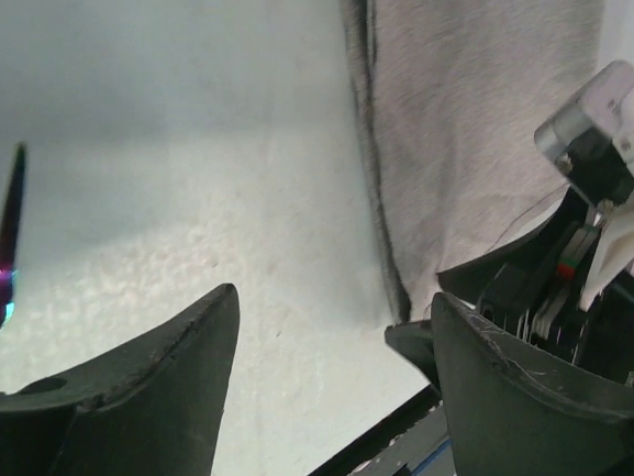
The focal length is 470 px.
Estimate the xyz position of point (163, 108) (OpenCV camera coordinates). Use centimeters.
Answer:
(-5.0, -4.2, 15.6)

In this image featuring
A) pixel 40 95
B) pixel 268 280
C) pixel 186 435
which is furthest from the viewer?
pixel 268 280

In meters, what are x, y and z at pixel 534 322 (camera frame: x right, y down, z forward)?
(0.079, 0.031, 0.167)

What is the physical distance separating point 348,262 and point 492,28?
166mm

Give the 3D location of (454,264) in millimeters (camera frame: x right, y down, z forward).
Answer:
(99, 19, 333)

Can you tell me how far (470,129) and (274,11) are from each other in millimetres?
166

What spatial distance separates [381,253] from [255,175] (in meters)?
0.105

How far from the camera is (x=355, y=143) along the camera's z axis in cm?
22.5

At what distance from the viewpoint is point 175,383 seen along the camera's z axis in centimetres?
9.3

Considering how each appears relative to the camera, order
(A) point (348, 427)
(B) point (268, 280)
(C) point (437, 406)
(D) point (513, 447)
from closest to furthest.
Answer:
(D) point (513, 447) → (B) point (268, 280) → (A) point (348, 427) → (C) point (437, 406)

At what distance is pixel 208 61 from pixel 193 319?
9.2 centimetres

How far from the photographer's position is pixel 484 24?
0.270 m

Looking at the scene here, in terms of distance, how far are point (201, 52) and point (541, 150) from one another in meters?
0.118

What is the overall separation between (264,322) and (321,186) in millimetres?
68

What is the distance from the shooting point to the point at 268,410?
0.240 meters

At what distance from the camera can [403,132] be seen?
0.816ft

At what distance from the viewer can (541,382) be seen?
75mm

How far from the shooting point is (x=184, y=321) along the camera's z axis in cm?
11.5

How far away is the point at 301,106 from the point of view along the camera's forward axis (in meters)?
0.196

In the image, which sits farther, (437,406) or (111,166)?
(437,406)

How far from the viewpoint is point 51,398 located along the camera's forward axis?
6.8 centimetres

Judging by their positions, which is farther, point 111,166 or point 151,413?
point 111,166
